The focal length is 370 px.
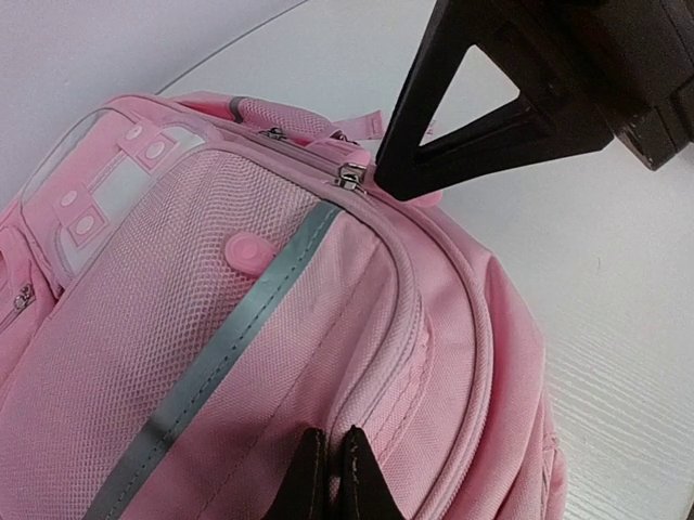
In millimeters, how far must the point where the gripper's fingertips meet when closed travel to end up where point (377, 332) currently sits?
33

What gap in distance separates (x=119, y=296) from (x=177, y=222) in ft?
0.12

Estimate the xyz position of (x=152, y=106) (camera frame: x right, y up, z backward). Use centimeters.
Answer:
(-13.4, 10.6, -22.9)

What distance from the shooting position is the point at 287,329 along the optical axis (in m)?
0.11

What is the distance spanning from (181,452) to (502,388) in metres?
0.11

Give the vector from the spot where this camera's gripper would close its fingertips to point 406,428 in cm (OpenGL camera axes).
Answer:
(2.0, -0.1, -0.8)

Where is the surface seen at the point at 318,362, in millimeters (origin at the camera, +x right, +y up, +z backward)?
(-6, -32, -104)

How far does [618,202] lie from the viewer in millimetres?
251

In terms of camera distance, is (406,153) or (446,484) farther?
(406,153)

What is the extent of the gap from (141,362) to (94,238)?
96 millimetres

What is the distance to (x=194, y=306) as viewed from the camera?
11.5cm

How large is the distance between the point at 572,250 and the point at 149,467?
281 mm

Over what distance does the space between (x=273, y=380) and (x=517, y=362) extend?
0.09m

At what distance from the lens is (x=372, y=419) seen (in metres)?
0.09

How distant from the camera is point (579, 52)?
6.9 centimetres

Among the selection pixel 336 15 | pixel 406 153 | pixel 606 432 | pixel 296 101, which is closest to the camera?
pixel 406 153

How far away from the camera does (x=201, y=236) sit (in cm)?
12.7

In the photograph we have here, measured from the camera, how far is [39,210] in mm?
190

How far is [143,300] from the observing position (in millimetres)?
118

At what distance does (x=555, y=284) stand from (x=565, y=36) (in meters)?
0.20

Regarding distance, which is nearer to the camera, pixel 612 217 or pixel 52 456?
pixel 52 456

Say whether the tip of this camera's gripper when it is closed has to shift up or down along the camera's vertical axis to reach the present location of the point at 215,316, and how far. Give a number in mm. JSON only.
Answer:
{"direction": "up", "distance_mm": 31}

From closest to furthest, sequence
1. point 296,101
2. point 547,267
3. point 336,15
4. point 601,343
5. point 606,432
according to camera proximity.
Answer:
point 606,432, point 601,343, point 547,267, point 296,101, point 336,15

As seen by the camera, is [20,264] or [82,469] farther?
[20,264]

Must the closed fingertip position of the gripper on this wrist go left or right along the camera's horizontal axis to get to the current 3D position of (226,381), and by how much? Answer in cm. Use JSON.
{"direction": "left", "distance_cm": 3.3}

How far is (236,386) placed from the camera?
0.328 feet

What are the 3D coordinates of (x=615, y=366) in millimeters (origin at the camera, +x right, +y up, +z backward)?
(182, -74, -187)
